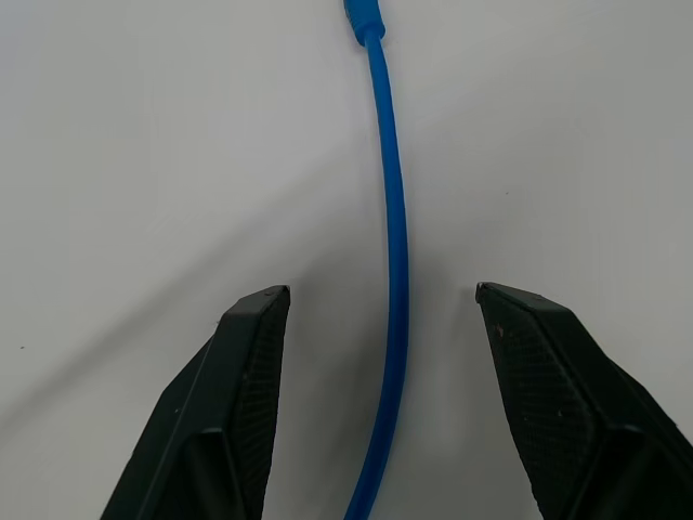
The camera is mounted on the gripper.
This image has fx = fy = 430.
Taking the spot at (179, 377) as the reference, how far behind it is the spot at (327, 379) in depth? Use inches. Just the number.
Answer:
1.6
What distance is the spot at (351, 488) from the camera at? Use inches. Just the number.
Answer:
4.0
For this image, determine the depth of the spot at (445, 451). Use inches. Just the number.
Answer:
4.0
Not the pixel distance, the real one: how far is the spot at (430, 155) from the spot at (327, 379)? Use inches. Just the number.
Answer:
2.7
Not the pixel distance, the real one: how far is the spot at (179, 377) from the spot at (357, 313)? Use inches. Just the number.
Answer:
2.2
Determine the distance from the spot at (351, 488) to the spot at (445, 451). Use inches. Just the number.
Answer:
0.9
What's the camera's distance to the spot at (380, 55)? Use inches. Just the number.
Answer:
5.0
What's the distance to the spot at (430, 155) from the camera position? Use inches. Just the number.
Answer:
4.9
